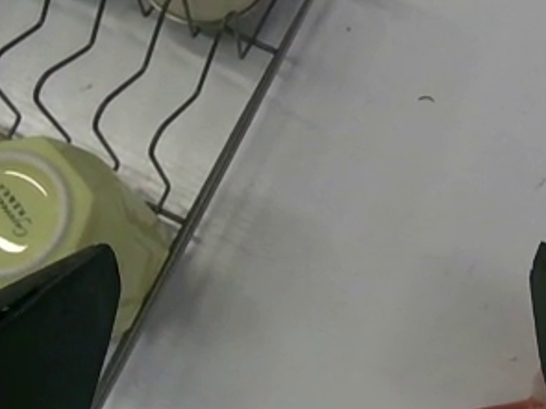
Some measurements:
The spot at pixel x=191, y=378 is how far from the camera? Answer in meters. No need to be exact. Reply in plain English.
The scene depth at the spot at pixel x=191, y=378 is 0.39 m.

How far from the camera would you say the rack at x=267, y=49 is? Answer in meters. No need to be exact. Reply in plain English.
The camera is separated from the rack at x=267, y=49 by 0.43 m.

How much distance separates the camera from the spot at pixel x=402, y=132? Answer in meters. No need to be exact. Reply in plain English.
In this image, the depth of the spot at pixel x=402, y=132 is roughly 0.42 m.

